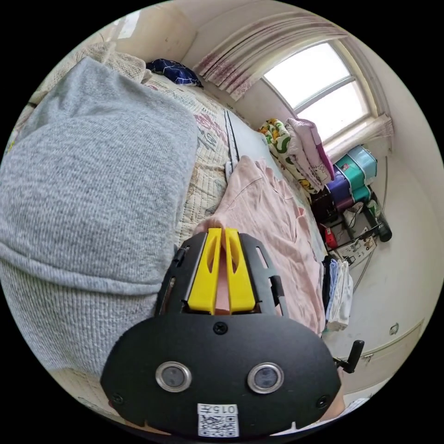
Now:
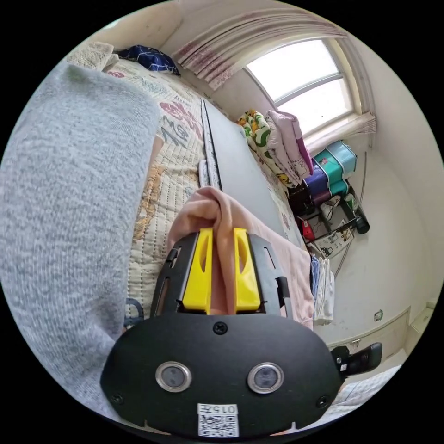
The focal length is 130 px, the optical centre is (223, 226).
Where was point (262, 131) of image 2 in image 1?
[282, 138]
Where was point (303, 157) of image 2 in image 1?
[323, 163]
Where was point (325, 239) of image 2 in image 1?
[347, 247]
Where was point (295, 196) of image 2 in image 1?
[318, 203]
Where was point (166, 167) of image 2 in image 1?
[201, 164]
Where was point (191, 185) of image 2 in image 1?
[219, 179]
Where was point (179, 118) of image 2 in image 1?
[208, 127]
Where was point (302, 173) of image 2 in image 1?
[324, 178]
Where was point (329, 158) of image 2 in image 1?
[350, 164]
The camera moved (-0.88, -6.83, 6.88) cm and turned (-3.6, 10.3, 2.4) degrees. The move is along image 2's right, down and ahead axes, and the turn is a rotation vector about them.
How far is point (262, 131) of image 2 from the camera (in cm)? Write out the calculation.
Same point in image 1: (282, 138)
Lens distortion: too large to triangulate
Estimated depth: about 106.8 cm
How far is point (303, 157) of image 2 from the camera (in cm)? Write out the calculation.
Same point in image 1: (323, 163)
Lens distortion: too large to triangulate
Estimated depth: about 128.4 cm
